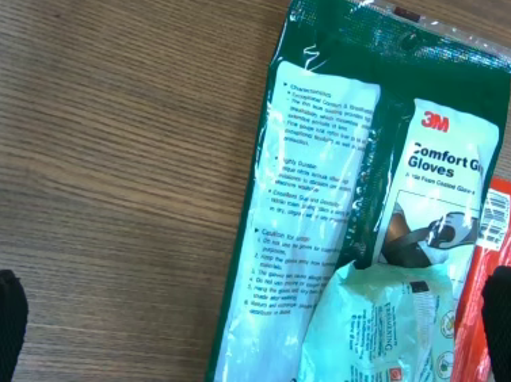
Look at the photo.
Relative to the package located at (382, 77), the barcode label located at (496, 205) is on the right in the image.
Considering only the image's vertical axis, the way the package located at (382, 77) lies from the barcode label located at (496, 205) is up.
